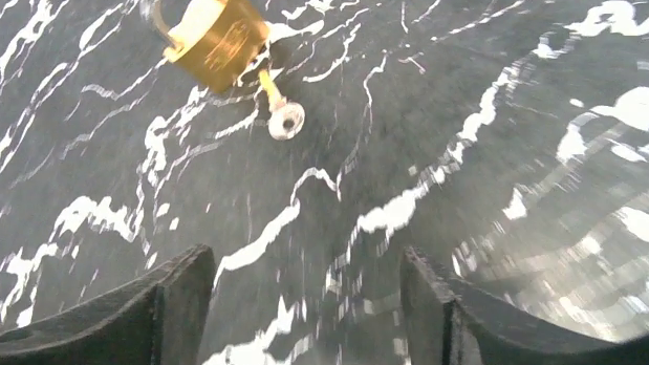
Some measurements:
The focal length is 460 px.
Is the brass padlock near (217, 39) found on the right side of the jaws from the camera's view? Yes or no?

No.

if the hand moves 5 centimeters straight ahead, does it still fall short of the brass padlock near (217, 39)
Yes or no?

Yes.

